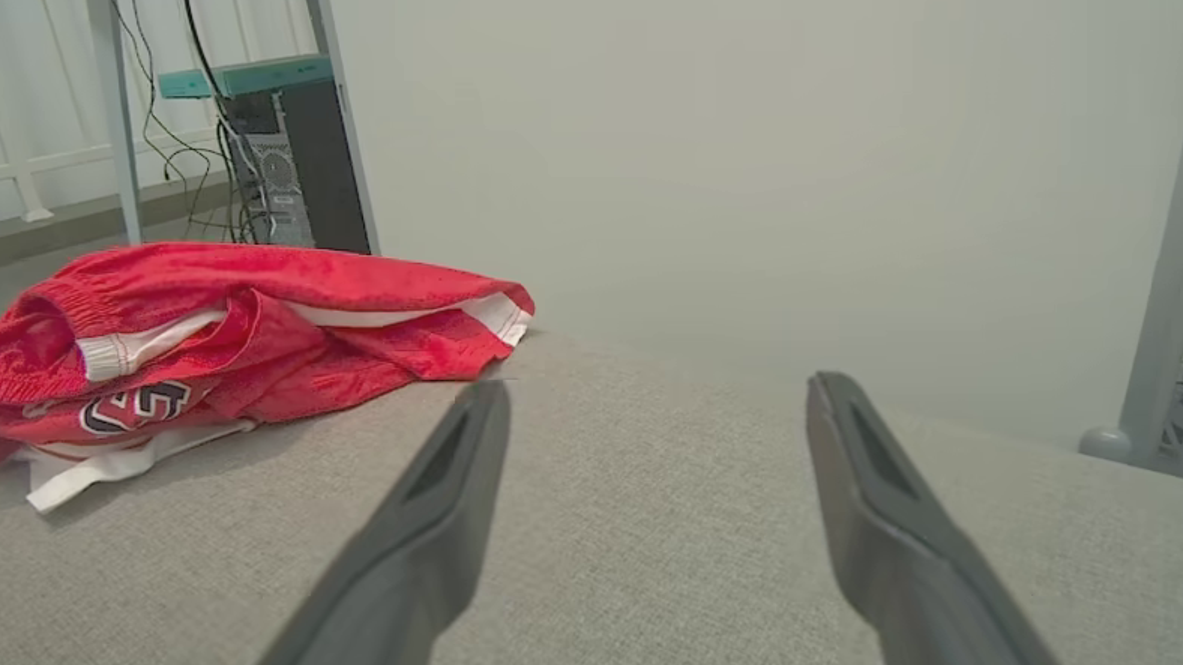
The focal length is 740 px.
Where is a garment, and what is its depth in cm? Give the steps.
Location: (183, 341)
Endpoints: (200, 244), (255, 422)
Size in the image = sqrt((255 - 200)**2 + (422 - 244)**2) = 186 px
Actual size ~ 10.0 cm
Distance = focal length * actual size / size in the image = 740 * 10.0 / 186 = 39.8 cm
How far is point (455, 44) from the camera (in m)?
0.848
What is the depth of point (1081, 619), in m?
0.254
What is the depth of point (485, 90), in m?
0.850
